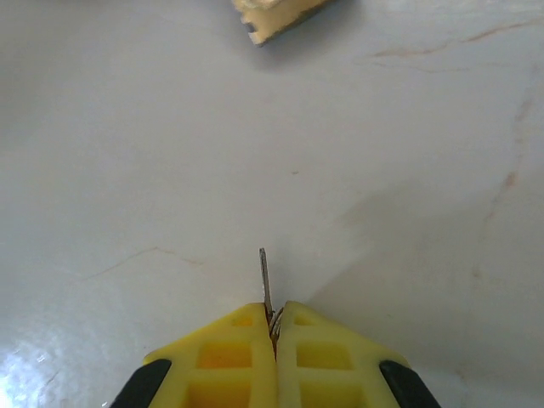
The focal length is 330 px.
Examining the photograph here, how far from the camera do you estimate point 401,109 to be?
8.4 cm

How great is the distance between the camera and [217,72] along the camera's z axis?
10.4cm

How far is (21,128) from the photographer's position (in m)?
0.139

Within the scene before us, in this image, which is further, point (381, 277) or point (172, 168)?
point (172, 168)

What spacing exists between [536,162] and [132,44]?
0.126m

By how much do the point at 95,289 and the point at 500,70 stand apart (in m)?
0.142

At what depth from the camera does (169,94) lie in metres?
0.111

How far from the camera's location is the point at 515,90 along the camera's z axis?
0.247 ft

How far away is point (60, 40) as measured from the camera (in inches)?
5.13

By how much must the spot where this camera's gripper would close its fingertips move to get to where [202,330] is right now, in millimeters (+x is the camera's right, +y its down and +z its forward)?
(-17, -5, -17)

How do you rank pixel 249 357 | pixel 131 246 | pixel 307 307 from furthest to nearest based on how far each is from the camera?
pixel 131 246
pixel 307 307
pixel 249 357

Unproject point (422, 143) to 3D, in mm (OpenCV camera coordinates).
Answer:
(38, -15, 82)

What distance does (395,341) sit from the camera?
3.34 inches

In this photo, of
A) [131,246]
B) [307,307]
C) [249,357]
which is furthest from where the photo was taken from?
[131,246]

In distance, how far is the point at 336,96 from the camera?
3.56 inches

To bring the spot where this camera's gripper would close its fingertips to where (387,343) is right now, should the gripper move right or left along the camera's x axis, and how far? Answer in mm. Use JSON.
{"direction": "right", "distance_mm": 29}

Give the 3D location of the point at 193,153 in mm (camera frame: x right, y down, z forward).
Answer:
(-24, -16, 107)

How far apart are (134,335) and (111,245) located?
0.033m

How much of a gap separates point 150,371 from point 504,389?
78mm

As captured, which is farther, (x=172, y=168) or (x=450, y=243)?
(x=172, y=168)

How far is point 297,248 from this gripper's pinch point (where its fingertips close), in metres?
0.022

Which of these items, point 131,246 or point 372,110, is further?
point 131,246

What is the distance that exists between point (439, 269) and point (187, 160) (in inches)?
3.13

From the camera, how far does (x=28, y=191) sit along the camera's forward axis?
0.451 ft

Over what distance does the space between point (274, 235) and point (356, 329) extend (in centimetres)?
3.4

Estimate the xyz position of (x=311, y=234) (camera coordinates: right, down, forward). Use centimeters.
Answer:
(1.2, 0.9, 9.3)

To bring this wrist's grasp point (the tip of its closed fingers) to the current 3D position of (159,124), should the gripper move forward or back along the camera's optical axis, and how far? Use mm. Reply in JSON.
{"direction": "forward", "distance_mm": 19}
